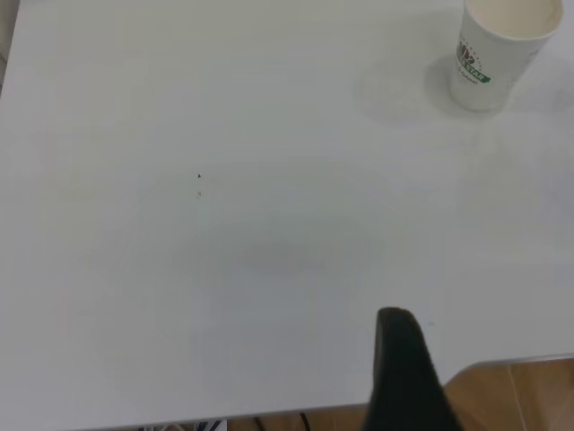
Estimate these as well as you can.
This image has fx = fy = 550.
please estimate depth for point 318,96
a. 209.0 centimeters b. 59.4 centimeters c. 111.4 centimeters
b
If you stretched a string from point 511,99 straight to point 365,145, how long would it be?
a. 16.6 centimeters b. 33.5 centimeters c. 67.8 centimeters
a
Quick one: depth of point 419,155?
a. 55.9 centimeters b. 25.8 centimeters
a
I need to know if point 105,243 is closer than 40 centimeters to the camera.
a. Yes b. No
b
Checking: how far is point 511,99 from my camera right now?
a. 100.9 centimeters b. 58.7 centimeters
b
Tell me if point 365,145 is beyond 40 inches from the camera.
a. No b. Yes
a
